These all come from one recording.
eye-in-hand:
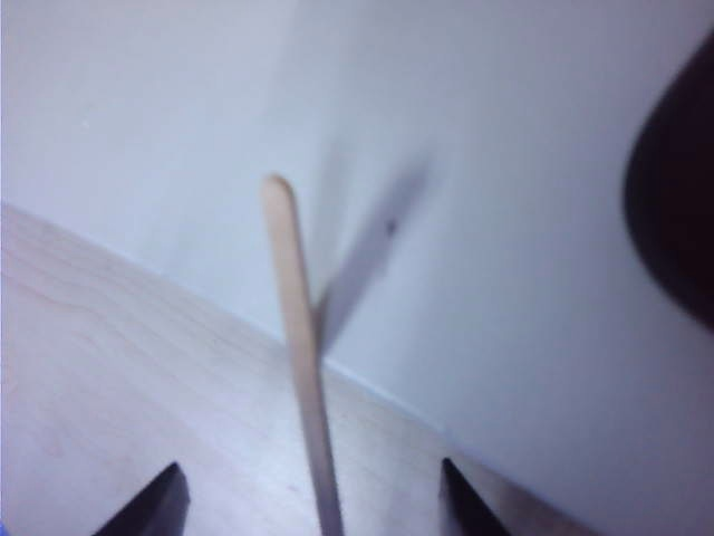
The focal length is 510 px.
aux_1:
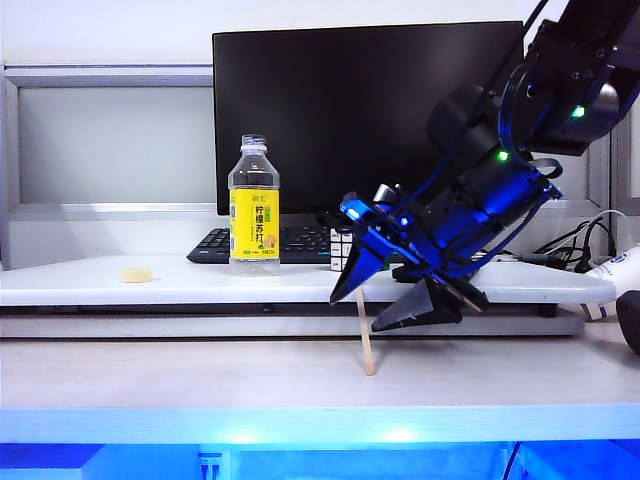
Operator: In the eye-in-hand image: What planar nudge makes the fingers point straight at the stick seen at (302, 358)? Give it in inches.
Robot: Left: 0.0 inches; up: 1.1 inches
